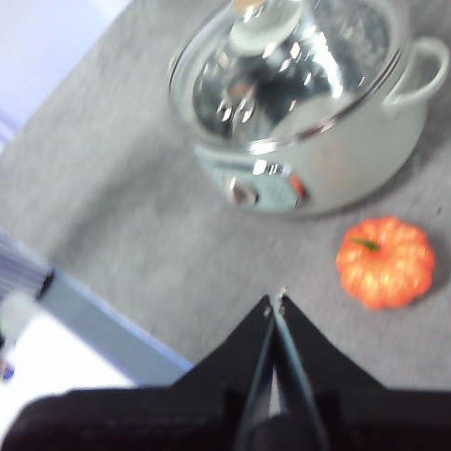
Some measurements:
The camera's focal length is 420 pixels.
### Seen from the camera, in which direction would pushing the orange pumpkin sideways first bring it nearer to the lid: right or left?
left

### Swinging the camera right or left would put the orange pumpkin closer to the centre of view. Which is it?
right

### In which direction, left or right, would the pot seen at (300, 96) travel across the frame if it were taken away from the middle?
right

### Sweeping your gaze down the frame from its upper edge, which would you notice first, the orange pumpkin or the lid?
the lid

